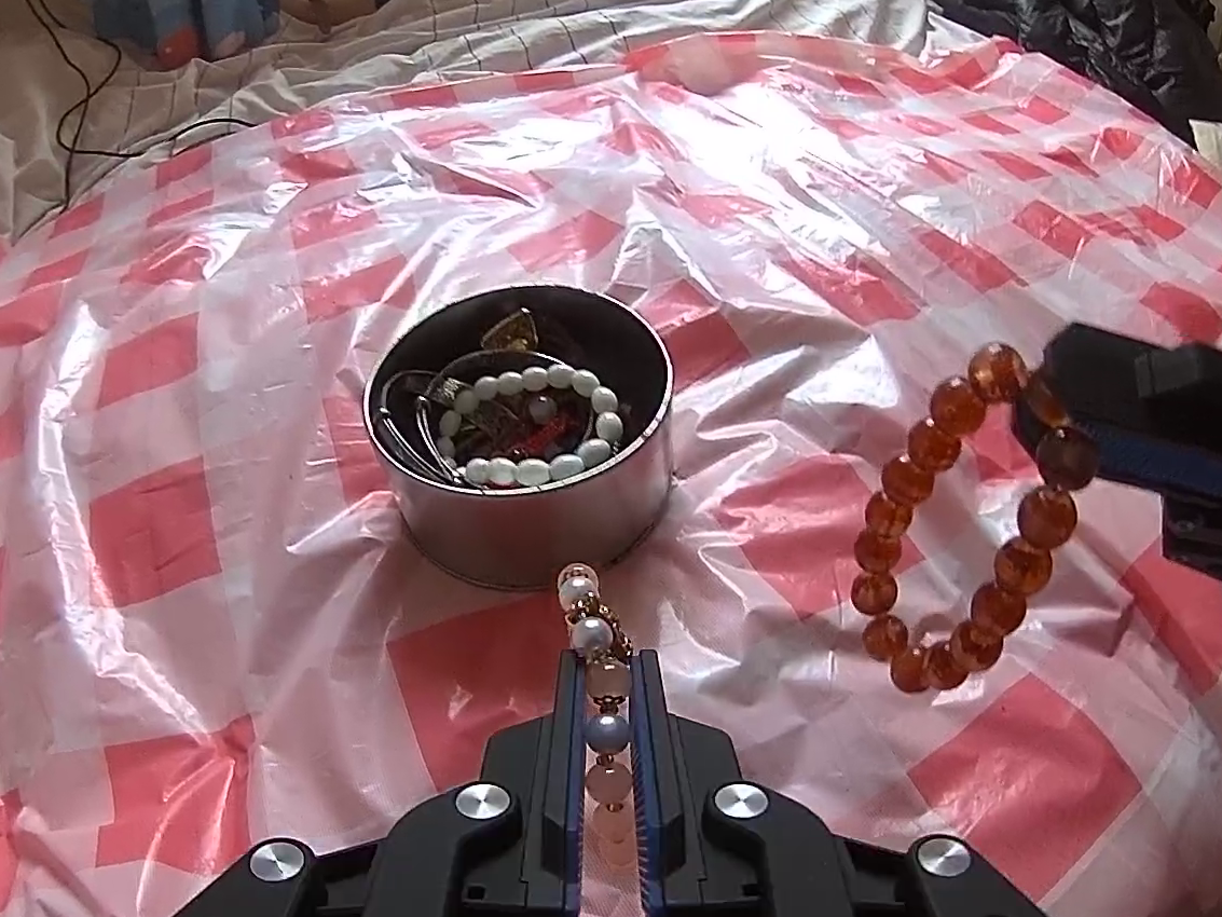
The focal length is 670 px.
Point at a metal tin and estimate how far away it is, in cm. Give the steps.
Pixel: (515, 538)
Opposite edges: (392, 487), (672, 380)
Span in pixels = √((672 - 392)² + (487 - 380)²) = 300 px
True span ≈ 9.0 cm
Distance from the camera = focal length × true span / span in pixels = 670 × 9.0 / 300 = 20.1 cm
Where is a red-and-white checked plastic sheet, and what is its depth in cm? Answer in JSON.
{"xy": [90, 602], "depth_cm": 18.6}
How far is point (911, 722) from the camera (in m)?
0.16
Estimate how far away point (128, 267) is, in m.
0.32
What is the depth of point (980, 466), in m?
0.22
